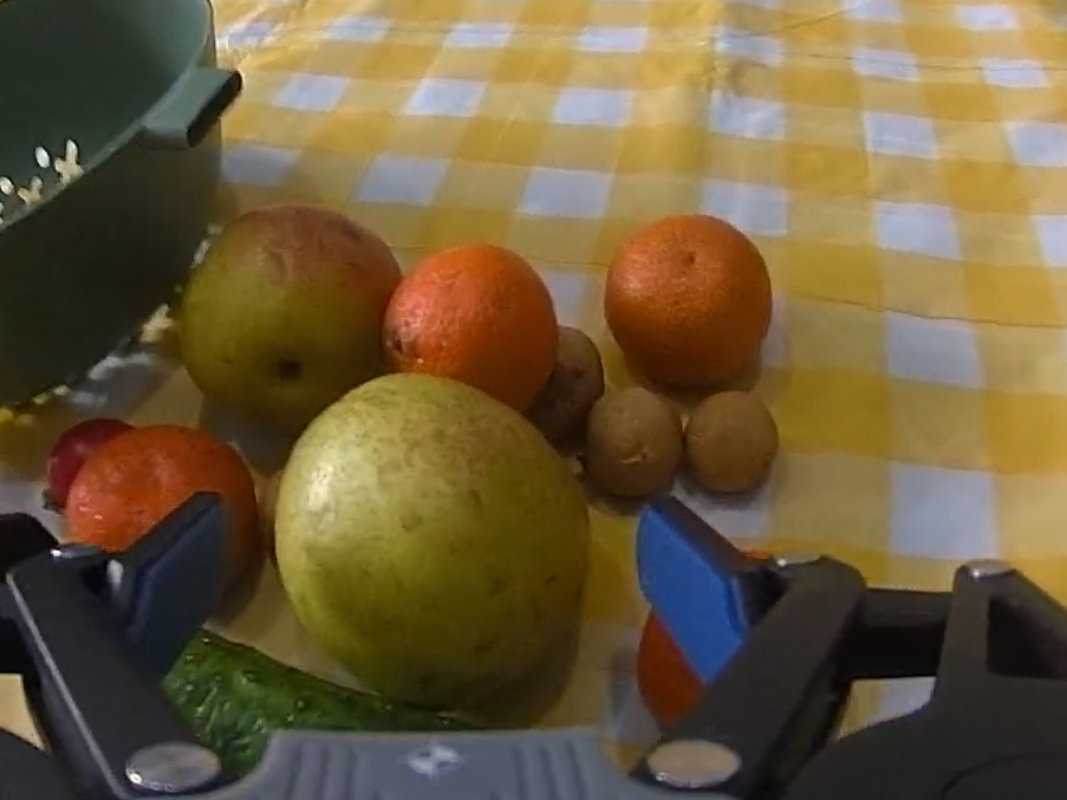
Query: Would a rightward swipe starting at the yellow-green fruit at 433,526, as seen by the camera, head toward the cucumber at 228,691?
Result: No
Query: To bring the cucumber at 228,691 horizontally closer to the yellow-green fruit at 433,526, is moving it leftward in the image the wrong way?
Result: Yes
